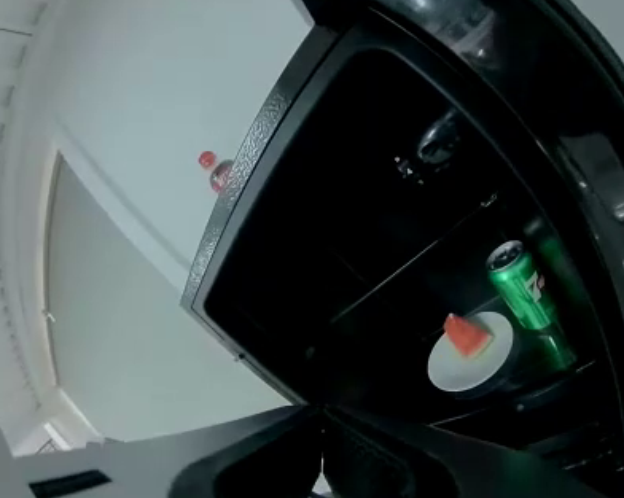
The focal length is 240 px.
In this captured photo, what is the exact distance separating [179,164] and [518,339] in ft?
2.912

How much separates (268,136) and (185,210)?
0.647m

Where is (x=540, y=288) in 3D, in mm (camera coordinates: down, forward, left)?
(37, 221, -279)

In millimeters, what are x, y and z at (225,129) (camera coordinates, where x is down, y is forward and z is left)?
(-311, 589, 221)

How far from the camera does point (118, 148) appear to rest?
29.32 inches

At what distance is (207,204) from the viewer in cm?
67.4

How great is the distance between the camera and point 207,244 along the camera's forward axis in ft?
0.787

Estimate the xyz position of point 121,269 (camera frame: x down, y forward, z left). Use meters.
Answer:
(0.060, 0.888, 0.815)

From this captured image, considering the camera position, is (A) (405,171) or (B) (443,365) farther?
(B) (443,365)

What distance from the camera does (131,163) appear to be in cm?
74.0

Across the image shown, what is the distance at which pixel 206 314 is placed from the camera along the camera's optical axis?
0.293m

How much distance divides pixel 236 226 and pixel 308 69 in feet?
0.450

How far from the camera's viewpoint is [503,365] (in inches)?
9.79

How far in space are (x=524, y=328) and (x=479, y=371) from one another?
92 mm

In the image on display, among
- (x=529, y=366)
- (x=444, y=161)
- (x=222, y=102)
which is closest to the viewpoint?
(x=444, y=161)

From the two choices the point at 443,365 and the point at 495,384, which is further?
the point at 443,365

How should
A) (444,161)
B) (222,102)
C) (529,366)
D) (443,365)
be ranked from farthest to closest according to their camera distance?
1. (222,102)
2. (443,365)
3. (529,366)
4. (444,161)

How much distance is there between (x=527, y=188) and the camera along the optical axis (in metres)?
0.109

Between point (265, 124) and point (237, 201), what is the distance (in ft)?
0.219

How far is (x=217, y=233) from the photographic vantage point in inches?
8.96

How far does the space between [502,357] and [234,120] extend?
0.730 metres

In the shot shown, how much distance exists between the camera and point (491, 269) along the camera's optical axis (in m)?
0.265

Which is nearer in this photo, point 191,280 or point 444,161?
point 444,161
